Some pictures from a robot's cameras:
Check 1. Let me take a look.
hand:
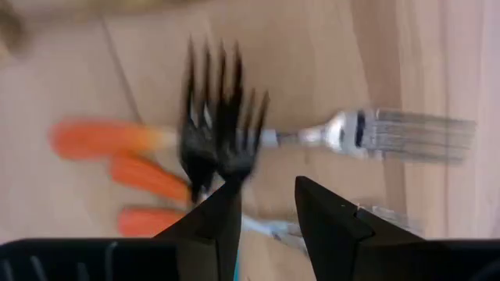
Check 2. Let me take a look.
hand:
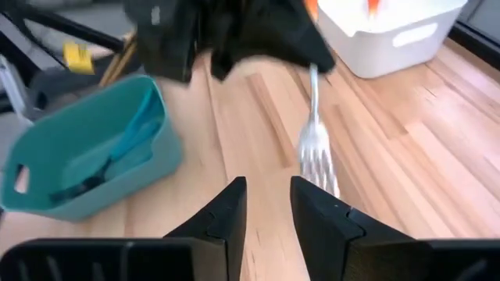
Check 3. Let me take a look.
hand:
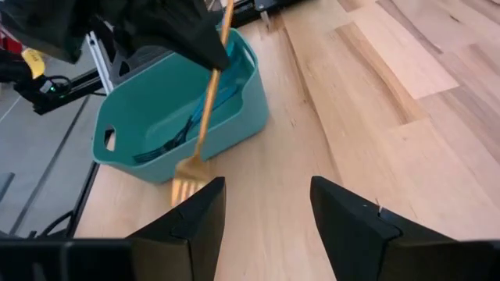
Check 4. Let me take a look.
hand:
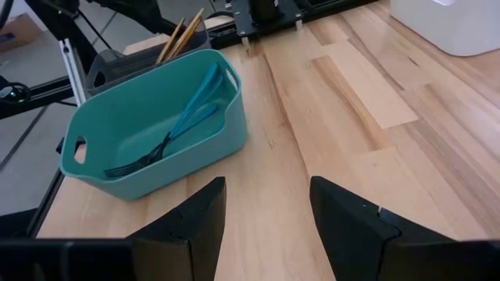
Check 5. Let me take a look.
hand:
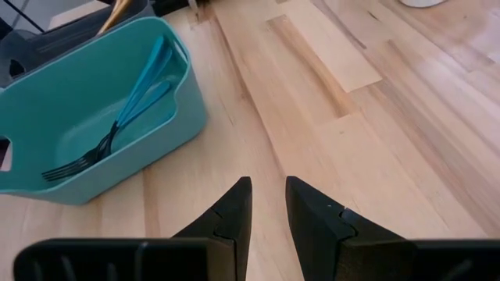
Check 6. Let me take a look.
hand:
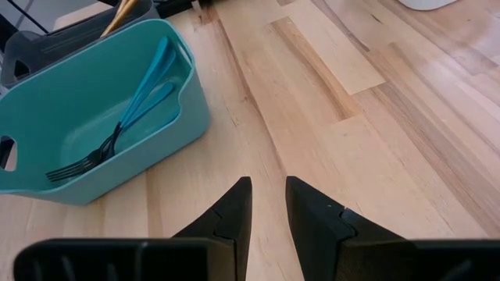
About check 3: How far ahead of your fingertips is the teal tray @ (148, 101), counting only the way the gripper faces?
It's 0.265 metres.
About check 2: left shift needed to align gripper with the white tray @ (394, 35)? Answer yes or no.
No
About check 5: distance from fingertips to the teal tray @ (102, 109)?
About 0.299 metres.
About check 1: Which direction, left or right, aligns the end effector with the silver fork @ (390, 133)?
Right, judging by the image.
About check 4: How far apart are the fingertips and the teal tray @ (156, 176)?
0.198 metres, roughly.
